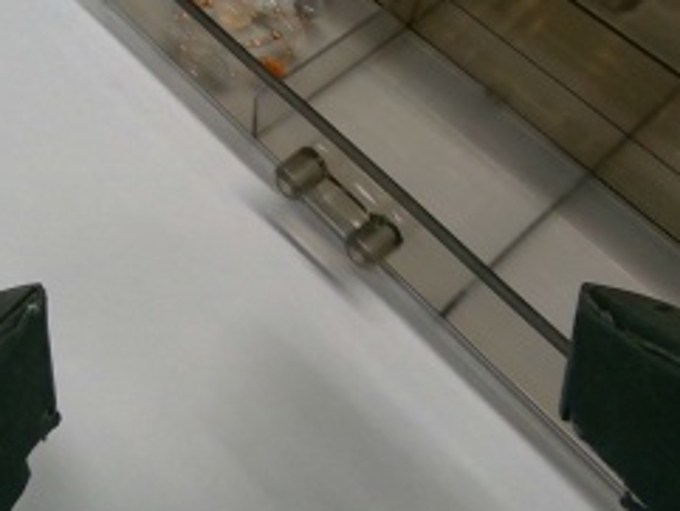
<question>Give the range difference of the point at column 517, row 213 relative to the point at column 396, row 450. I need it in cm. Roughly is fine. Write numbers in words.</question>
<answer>Four centimetres.</answer>
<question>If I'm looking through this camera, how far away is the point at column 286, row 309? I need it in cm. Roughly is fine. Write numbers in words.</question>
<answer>Sixteen centimetres.</answer>
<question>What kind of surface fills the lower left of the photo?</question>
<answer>It is a plain, smooth, pale surface.</answer>
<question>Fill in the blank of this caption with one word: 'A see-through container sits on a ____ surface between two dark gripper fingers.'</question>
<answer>White</answer>
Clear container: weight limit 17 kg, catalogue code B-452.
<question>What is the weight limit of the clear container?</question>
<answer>The clear container's weight limit is 17 kg.</answer>
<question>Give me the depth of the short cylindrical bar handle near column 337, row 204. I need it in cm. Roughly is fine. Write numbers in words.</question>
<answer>Fifteen centimetres.</answer>
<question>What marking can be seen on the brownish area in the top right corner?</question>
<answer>It is crossed by dark, straight lines.</answer>
